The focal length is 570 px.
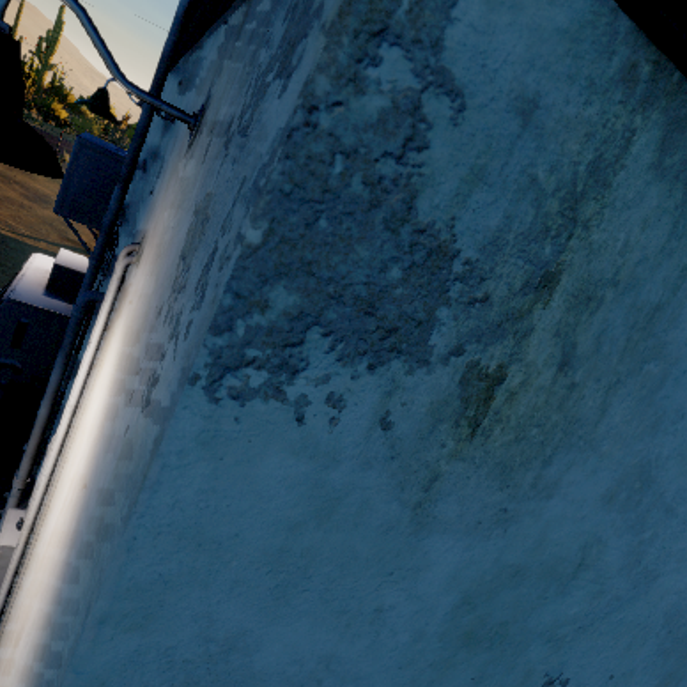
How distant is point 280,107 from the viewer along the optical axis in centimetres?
84

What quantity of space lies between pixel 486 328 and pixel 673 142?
44 cm

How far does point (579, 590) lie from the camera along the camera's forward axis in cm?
127

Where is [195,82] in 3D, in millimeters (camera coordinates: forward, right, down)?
(2436, -561, -1010)

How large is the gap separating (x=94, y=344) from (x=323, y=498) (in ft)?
5.15

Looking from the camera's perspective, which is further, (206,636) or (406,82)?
(206,636)

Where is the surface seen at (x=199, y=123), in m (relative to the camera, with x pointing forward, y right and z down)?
(1.78, -0.40, -0.62)

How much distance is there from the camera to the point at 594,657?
140 cm

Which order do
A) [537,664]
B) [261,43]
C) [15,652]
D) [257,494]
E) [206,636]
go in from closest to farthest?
1. [257,494]
2. [206,636]
3. [261,43]
4. [537,664]
5. [15,652]

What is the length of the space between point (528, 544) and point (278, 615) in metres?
0.54

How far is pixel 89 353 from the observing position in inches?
88.3

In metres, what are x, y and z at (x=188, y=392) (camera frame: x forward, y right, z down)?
(0.82, -0.21, 0.07)

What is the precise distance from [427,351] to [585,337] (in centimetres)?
32

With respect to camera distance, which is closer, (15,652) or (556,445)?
(556,445)

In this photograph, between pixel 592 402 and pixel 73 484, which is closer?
pixel 592 402

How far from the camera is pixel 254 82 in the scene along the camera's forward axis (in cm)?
112

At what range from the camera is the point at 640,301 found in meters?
1.01

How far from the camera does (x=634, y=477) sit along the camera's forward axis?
3.89ft

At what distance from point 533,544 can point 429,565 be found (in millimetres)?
255

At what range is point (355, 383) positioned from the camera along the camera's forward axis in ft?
2.93

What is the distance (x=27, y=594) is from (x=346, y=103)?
6.73ft

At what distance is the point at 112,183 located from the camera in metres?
4.30

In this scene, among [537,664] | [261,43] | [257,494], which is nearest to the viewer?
[257,494]
